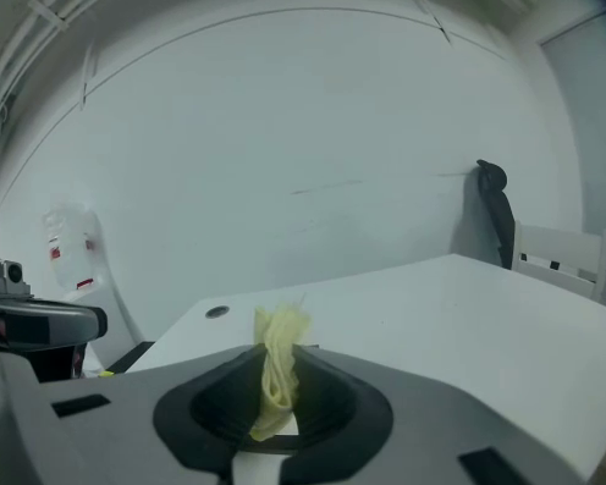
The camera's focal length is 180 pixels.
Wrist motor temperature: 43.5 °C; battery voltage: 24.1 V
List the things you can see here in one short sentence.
I can see a gripper, a yellow cloth, a white table, a white wall, a white chair and a clear plastic bag with red marks.
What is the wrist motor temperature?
The wrist motor temperature is 43.5 °C.
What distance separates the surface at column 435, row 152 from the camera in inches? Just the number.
30.5
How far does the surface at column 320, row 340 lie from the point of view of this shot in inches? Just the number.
11.6
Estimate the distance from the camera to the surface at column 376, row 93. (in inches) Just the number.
28.8
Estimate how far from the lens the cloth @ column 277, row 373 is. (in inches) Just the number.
3.7
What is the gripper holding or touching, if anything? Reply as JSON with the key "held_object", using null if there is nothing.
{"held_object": "yellow cloth"}
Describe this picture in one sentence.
A gripper with dark fingers pinches a crumpled yellow cloth in front of a white table that stands by a plain white wall.
